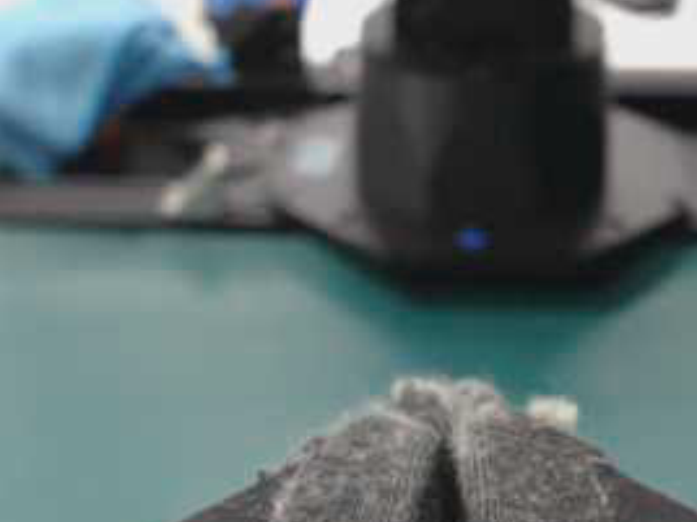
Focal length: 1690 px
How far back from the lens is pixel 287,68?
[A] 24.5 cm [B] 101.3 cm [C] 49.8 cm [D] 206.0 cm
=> [B]
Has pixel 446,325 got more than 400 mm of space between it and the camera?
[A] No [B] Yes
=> [B]
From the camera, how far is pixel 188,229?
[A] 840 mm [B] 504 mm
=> [A]
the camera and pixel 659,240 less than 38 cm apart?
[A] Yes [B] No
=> [B]
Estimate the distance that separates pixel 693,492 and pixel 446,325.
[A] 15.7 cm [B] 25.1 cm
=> [A]
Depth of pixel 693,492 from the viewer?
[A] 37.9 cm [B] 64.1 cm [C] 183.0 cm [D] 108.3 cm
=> [B]
